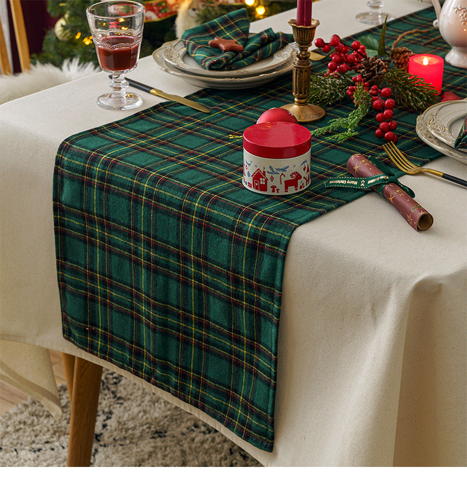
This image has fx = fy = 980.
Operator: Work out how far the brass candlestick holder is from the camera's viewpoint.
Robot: 5.6ft
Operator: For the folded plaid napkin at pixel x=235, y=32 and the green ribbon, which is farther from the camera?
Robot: the folded plaid napkin
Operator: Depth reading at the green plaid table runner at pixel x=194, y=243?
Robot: 5.0ft
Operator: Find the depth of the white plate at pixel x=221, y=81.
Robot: 5.9ft
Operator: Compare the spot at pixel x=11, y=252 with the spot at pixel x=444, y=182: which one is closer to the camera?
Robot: the spot at pixel x=444, y=182
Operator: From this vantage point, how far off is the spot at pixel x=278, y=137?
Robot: 4.9ft
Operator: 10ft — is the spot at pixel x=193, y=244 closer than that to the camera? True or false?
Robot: true
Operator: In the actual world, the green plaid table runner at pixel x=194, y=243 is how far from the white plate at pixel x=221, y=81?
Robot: 1.4ft
